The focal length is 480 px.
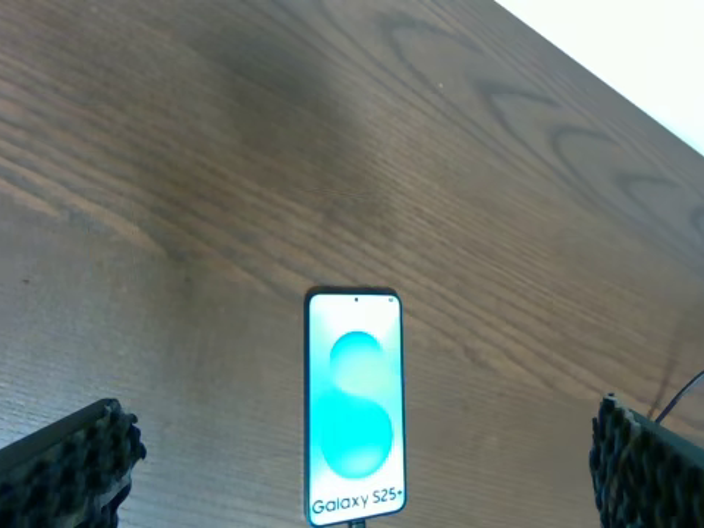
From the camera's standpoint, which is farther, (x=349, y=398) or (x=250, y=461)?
(x=349, y=398)

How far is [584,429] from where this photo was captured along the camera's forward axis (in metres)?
0.434

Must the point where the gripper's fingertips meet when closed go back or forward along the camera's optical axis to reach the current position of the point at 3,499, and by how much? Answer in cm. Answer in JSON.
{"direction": "back", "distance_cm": 3.0}

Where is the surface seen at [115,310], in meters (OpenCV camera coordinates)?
(-0.142, 0.028, 0.290)

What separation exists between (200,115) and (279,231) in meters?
0.095

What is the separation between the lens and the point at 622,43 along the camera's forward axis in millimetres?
467

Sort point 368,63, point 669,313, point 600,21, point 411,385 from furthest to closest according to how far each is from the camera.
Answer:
point 669,313 → point 600,21 → point 368,63 → point 411,385

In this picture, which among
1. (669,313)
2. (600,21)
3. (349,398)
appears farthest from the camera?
(669,313)

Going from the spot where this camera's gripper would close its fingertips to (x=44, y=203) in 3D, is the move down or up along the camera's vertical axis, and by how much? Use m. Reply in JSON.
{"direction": "up", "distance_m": 0.069}

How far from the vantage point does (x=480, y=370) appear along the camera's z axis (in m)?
0.394

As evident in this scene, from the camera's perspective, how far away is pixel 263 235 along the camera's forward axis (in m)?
0.334

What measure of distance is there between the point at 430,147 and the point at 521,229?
0.117 metres

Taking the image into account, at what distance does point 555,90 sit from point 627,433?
0.478m

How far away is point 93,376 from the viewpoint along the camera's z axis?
0.280 metres

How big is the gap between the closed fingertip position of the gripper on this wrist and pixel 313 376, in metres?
0.240

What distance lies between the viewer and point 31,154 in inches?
11.16

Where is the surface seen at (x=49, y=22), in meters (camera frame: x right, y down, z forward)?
(-0.186, -0.148, 0.297)

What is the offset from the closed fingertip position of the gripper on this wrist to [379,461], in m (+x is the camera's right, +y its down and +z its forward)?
(0.017, 0.106, 0.242)

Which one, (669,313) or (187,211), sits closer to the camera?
(187,211)

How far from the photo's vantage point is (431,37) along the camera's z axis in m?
0.423

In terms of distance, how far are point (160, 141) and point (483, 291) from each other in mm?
275

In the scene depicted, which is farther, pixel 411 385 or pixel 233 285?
pixel 411 385

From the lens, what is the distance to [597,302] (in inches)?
18.32

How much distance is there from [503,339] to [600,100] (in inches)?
11.92

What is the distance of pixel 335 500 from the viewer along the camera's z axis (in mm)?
321

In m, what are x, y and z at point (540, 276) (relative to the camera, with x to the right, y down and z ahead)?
(0.176, 0.012, 0.438)

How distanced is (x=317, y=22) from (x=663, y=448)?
381 mm
